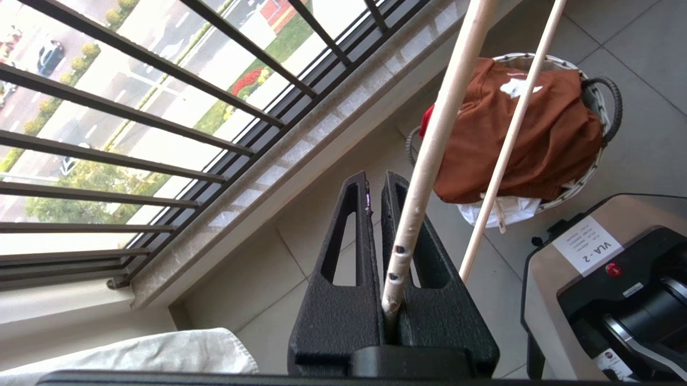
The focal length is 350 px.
What distance is the spot at column 259, row 145 from the camera at in mm? Return JSON.
=> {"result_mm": 1019}
Determine the distance from the spot at column 245, row 210 to the laundry basket seen at column 603, row 107. (Unit: mm) Return JSON.
=> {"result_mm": 950}
What is the depth value of the spot at column 281, row 279 in mm? Return JSON.
=> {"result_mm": 1337}
For this image, determine the depth of the laundry basket seen at column 603, row 107. (Unit: mm) Return JSON.
=> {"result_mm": 697}
